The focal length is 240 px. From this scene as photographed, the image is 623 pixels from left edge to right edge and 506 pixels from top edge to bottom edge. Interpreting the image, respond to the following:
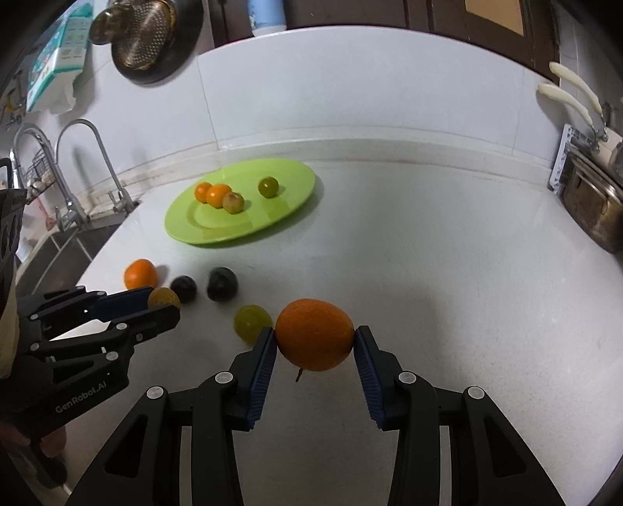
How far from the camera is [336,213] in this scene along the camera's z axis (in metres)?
0.273

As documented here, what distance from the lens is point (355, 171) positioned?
1.160 feet

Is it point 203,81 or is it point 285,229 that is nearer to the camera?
point 285,229

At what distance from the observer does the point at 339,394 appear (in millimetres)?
138

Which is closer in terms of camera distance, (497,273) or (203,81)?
(497,273)

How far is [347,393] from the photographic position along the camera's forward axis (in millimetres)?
138

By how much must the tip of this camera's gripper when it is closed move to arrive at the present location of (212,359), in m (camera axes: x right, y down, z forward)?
(-0.079, 0.033, 0.033)

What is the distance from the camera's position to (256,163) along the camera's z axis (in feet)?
1.214

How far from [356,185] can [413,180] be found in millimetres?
91

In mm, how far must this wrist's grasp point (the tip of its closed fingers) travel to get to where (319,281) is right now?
81

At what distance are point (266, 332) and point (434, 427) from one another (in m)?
0.081

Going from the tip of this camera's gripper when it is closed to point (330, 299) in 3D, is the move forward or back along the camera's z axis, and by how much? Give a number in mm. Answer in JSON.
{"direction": "forward", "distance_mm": 63}

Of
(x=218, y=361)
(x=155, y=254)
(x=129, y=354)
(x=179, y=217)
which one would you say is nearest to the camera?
(x=129, y=354)

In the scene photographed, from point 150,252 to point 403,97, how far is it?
1.450ft

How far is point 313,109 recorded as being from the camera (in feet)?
1.091

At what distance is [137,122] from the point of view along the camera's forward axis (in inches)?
13.14

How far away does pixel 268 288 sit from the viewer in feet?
0.675

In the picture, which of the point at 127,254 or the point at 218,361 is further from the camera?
the point at 127,254

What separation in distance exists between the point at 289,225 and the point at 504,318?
9.40 inches

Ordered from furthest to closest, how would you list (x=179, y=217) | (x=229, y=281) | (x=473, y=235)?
1. (x=179, y=217)
2. (x=473, y=235)
3. (x=229, y=281)

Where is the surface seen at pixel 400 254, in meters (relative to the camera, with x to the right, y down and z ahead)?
(0.082, -0.013, 0.220)

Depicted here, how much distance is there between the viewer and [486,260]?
0.665ft

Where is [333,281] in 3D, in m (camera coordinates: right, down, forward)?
(0.016, 0.012, 0.205)

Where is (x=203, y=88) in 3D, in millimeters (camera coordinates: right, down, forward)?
(-197, -317, 301)

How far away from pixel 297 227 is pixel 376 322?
139mm

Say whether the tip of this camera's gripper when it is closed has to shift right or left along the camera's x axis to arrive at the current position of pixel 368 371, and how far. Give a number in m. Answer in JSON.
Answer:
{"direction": "right", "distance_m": 0.019}

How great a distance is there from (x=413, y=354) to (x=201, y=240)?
0.227m
